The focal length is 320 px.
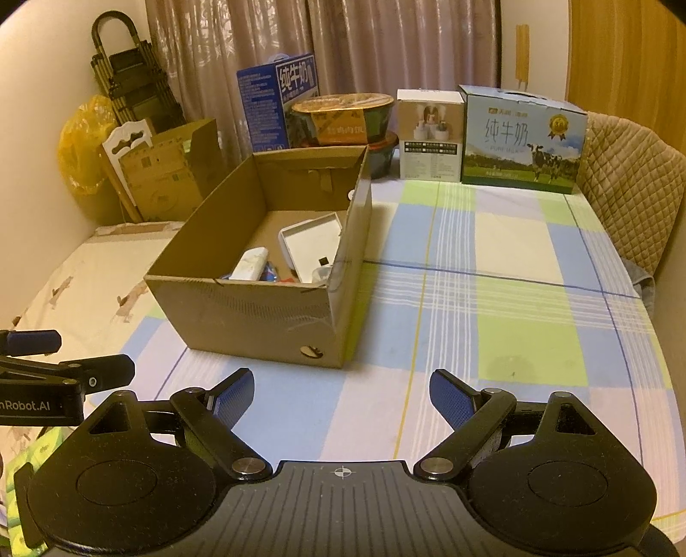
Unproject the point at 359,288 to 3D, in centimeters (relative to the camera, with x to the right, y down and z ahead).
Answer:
(2.5, -1.1, 44.4)

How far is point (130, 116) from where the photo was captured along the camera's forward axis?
1.26 m

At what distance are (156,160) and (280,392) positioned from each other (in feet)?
3.91

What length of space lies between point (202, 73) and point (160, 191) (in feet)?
2.83

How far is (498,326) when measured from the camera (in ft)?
1.22

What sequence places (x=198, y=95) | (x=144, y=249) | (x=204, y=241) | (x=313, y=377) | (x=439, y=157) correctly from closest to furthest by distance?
(x=313, y=377) < (x=204, y=241) < (x=439, y=157) < (x=144, y=249) < (x=198, y=95)

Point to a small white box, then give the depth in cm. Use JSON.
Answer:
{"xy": [431, 132], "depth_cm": 55.8}

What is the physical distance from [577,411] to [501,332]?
1.074ft

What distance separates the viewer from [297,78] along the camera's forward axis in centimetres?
58.4

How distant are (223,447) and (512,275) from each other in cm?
46.3

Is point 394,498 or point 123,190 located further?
point 123,190

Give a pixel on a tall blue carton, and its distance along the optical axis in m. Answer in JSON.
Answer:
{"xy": [275, 102], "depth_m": 0.548}

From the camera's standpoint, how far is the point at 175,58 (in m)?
1.33

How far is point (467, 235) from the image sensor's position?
19.71 inches

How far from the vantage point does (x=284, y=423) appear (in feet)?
1.03

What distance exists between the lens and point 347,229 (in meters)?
0.32

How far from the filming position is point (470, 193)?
1.949 ft

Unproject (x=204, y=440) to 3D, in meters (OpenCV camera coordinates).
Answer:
(-0.032, 0.033, 0.064)

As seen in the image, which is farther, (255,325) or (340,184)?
(340,184)
